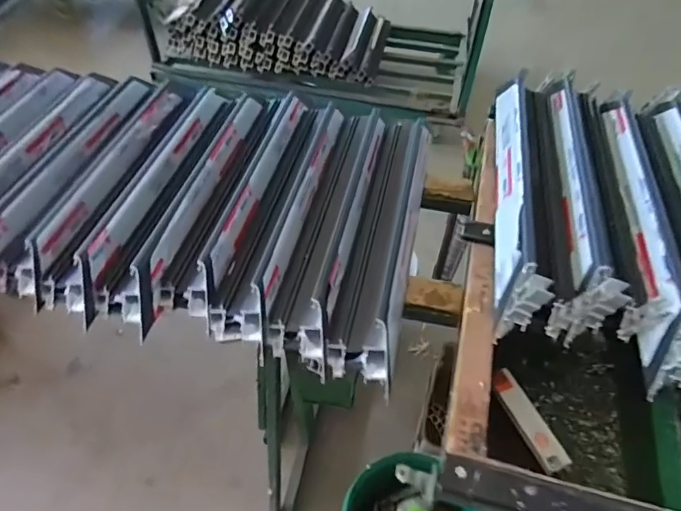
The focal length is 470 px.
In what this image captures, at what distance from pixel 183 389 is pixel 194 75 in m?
1.45

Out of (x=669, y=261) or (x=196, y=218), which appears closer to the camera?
(x=669, y=261)

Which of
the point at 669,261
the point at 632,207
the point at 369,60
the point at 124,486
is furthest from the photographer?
the point at 369,60

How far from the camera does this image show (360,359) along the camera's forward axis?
0.58 metres

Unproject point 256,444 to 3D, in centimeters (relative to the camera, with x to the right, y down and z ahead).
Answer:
(-23.0, 51.8, 128.1)

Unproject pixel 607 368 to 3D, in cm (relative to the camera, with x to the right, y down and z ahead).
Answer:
(41.0, 17.3, 71.9)

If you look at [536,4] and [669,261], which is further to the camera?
[536,4]

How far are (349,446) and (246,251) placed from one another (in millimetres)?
839

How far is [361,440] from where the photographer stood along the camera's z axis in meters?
1.30

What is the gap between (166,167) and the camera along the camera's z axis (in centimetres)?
77.5

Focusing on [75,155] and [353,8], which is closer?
[75,155]

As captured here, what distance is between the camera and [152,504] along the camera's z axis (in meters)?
1.25

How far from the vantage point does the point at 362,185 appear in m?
0.75

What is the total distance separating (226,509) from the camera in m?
1.22

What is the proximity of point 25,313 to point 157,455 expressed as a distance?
646mm

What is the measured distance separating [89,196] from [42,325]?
3.194 ft

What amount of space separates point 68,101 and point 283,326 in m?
0.65

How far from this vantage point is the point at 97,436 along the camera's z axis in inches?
53.36

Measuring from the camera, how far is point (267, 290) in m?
0.62

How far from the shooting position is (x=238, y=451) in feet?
4.21

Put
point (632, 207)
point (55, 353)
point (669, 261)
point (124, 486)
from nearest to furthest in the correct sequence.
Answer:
point (669, 261) → point (632, 207) → point (124, 486) → point (55, 353)

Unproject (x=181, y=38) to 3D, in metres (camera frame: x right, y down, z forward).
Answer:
(-0.696, -0.948, 2.047)

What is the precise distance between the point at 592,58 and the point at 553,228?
6.824ft
